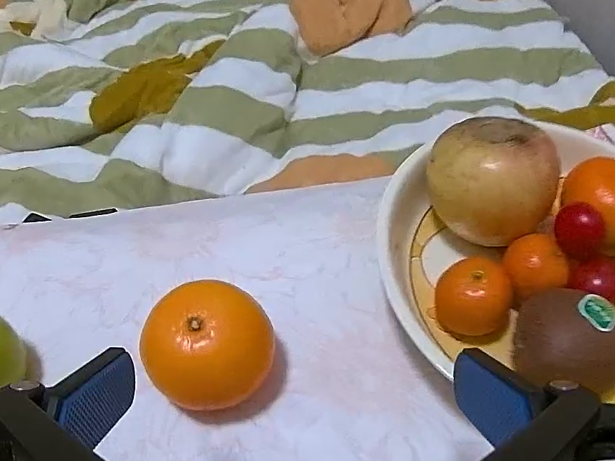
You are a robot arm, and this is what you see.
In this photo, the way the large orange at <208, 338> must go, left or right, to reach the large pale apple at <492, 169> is right.
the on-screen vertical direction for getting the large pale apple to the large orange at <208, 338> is down
